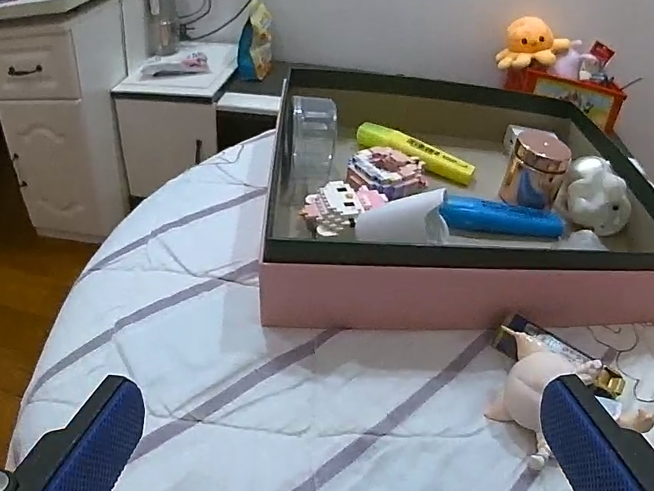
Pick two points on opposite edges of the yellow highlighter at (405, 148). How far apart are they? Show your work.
True span ≈ 10.4 cm
Edges: (356, 130), (475, 175)
Span in pixels = √((475 − 356)² + (175 − 130)²) = 127 px
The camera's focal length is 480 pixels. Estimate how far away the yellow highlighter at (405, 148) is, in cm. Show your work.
Distance = focal length × true span / span in pixels = 480 × 10.4 / 127 = 39.3 cm
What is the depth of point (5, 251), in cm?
122.3
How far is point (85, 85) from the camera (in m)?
1.004
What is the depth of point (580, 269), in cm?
24.0
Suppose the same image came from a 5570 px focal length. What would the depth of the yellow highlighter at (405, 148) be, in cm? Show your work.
Distance = focal length × true span / span in pixels = 5570 × 10.4 / 127 = 456.1 cm
